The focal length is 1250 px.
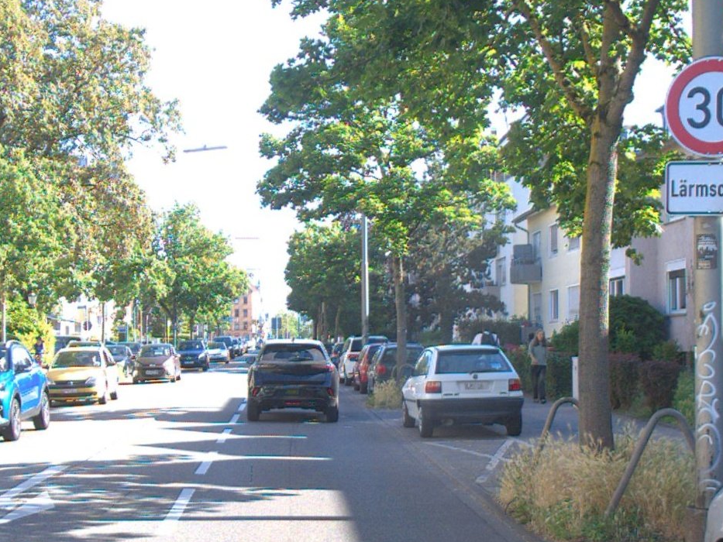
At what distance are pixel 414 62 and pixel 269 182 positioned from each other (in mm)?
17802

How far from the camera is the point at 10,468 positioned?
1451 cm

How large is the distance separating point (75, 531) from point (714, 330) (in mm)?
33384

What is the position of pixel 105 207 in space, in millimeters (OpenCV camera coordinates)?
(-8894, -2119, 43107)

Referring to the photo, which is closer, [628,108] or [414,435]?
[628,108]

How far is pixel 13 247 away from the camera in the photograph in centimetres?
3310

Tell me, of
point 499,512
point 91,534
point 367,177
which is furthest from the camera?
point 367,177

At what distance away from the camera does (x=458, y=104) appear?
1416cm

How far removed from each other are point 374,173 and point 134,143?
16.2m

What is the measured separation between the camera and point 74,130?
42.4 m

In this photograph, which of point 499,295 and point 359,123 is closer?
point 359,123

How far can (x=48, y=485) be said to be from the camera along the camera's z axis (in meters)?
12.5

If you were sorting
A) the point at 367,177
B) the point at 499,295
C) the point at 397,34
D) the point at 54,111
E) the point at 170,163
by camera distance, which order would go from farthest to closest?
the point at 499,295, the point at 170,163, the point at 54,111, the point at 367,177, the point at 397,34

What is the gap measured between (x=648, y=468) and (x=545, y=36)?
440 cm

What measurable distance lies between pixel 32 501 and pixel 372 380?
866 inches

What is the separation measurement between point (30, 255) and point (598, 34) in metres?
23.4

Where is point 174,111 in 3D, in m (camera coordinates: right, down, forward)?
(-6.70, -5.45, 44.94)

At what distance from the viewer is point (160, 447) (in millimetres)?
17252

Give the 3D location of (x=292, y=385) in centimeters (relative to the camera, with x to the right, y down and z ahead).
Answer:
(-128, 204, 2320)

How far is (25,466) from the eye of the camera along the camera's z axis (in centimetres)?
1469

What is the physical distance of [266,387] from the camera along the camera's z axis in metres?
23.3

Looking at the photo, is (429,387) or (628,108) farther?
(429,387)

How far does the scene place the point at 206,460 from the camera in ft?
51.5
